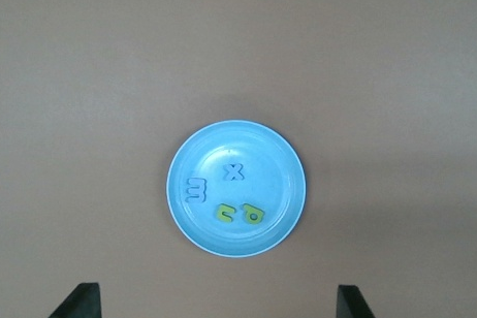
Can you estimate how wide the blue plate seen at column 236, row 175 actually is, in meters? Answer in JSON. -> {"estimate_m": 0.200}
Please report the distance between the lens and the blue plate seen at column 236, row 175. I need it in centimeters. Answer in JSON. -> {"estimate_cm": 59.5}
